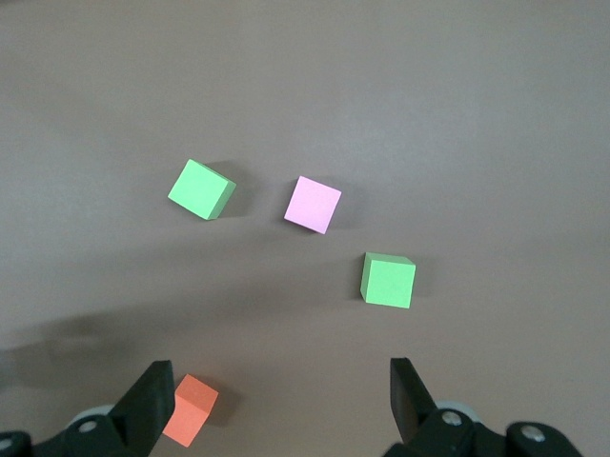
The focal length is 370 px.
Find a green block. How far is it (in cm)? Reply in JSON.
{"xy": [202, 190], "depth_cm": 48.5}
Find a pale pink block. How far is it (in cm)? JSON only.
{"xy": [315, 200], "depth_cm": 48.3}
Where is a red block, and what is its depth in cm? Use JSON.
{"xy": [195, 397], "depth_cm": 53.6}
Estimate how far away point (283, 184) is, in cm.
54.3
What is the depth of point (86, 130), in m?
0.54
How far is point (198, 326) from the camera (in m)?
0.57
